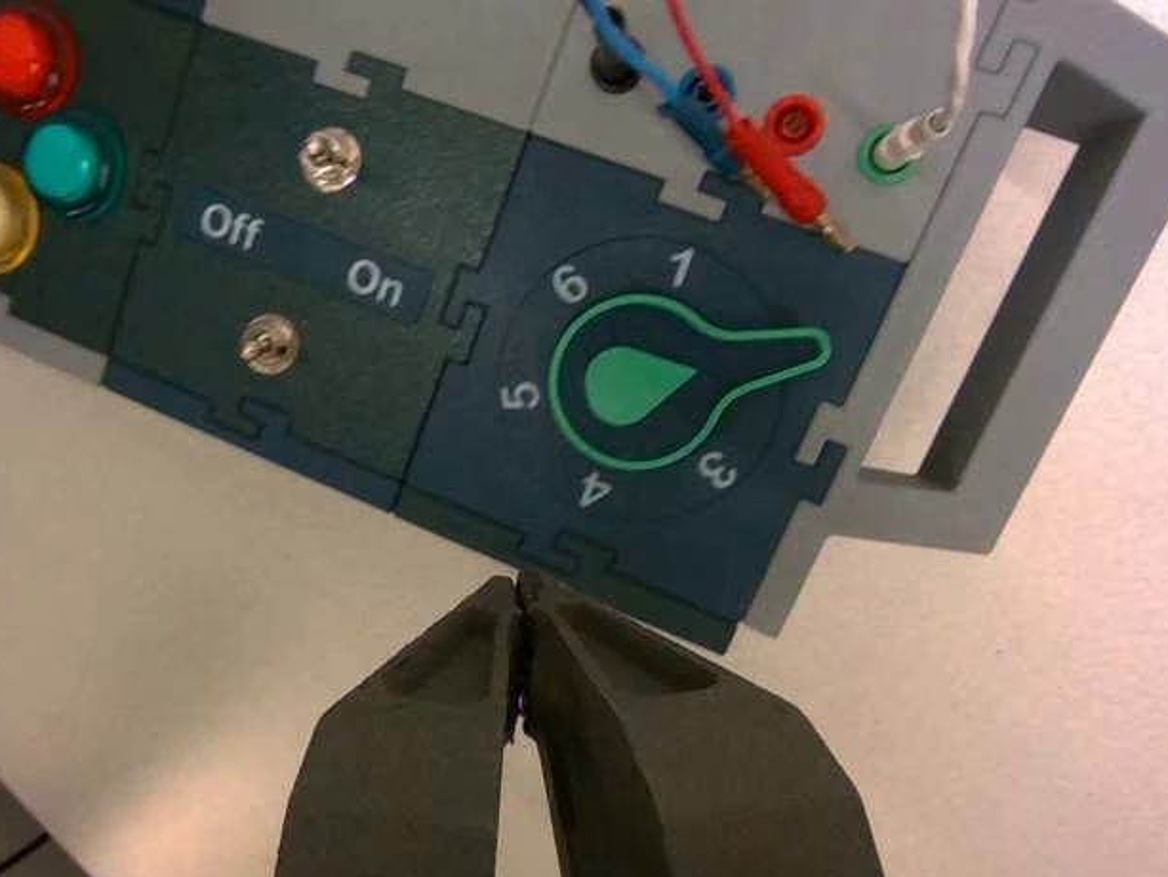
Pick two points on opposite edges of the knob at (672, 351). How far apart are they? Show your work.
True size ≈ 3.7 cm
Edge pixels: (634, 294), (720, 422)
Apparent size = √((720 − 634)² + (422 − 294)²) = 154 px
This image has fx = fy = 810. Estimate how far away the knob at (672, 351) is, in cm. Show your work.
Depth = focal length × true size ÷ apparent size = 810 × 3.7 ÷ 154 = 19.5 cm
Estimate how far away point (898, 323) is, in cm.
19.4
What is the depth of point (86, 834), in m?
0.38
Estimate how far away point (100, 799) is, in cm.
37.1
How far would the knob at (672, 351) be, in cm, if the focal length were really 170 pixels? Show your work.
Depth = focal length × true size ÷ apparent size = 170 × 3.7 ÷ 154 = 4.1 cm
